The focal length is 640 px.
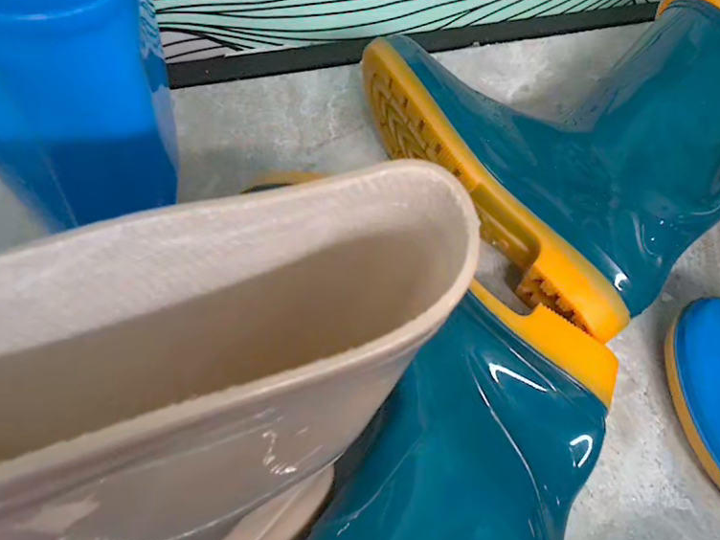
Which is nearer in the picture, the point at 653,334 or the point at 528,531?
the point at 528,531

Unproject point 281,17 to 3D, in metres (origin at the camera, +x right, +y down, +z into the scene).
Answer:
(-0.057, -0.185, 0.519)

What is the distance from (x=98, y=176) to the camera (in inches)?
8.91

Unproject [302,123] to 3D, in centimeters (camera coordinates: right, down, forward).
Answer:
(-3.8, -10.1, 48.7)

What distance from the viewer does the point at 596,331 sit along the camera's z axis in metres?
0.374

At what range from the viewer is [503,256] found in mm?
446

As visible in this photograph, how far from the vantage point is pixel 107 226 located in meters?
0.133

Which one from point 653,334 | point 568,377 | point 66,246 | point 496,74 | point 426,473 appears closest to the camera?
point 66,246

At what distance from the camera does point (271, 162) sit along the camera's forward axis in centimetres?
47.0

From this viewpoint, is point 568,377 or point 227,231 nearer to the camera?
point 227,231

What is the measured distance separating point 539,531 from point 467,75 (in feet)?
1.116

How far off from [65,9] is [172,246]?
6.5 centimetres

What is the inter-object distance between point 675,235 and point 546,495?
0.590ft

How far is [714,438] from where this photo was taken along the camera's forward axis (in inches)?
14.67

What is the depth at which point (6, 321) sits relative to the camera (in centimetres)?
13.6

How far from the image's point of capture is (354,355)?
0.127 metres

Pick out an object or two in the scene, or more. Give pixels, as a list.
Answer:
- beige boot (12, 372)

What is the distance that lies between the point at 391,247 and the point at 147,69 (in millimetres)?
100
